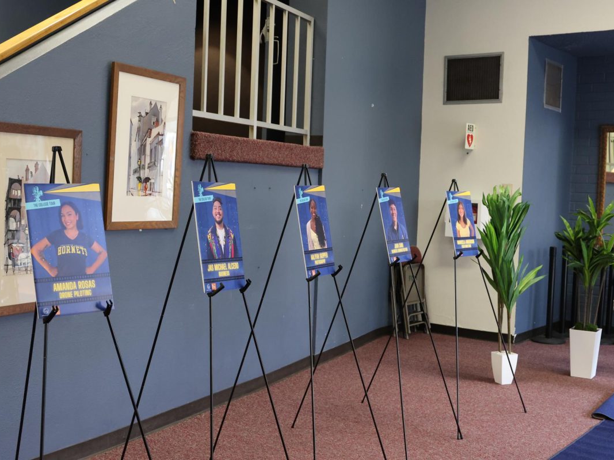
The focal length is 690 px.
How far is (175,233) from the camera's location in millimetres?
3606

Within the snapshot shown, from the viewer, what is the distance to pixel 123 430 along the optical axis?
3.36m

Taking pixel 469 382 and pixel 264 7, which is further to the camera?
pixel 264 7

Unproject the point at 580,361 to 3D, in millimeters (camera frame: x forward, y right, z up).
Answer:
(4920, 1948, -935)

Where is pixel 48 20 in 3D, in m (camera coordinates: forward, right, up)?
(2.90, -1.08, 0.87)

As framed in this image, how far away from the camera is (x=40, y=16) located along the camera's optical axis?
4931mm

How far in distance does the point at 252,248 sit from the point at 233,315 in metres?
0.43

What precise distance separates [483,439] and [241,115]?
3.03 meters

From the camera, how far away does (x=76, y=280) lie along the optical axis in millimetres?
2305

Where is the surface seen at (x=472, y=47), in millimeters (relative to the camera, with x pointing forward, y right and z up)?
(6027, 1438, 1590)

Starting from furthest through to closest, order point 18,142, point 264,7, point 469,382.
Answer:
point 264,7 > point 469,382 > point 18,142

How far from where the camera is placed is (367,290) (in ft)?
18.5

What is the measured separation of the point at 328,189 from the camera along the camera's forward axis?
494cm

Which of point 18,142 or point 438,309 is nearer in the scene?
point 18,142

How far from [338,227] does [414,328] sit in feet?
5.24

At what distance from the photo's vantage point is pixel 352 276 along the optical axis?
17.7 ft

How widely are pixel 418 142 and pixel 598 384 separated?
2.58m

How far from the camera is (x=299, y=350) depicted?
477 cm

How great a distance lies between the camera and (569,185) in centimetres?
675

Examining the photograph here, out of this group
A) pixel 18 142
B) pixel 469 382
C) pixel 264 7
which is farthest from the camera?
pixel 264 7

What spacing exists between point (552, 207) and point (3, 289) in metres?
5.09

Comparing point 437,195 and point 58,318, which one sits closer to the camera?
point 58,318

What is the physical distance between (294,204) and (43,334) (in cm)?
211
